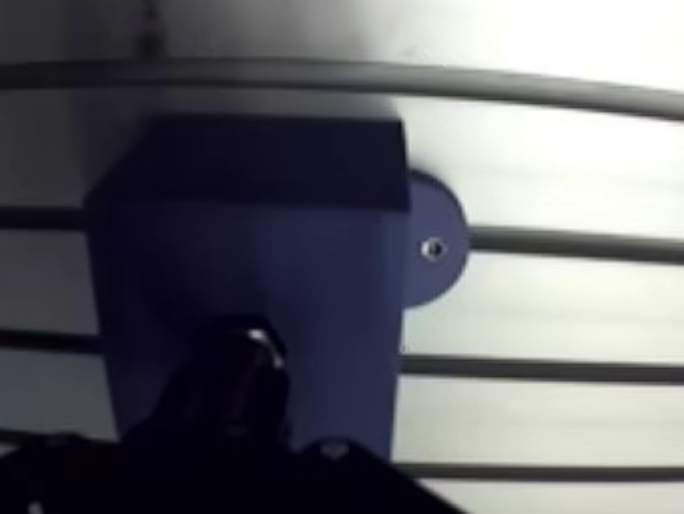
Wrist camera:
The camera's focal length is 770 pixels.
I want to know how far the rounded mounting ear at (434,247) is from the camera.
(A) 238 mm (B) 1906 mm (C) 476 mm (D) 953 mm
(A)
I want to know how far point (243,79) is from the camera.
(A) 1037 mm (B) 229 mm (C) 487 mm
(B)
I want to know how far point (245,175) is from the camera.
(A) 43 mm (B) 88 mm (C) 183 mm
(C)
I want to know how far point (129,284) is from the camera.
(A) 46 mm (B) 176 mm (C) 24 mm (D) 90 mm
(B)
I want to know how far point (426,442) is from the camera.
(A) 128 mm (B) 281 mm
(B)
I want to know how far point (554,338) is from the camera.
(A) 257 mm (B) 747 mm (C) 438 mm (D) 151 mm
(A)
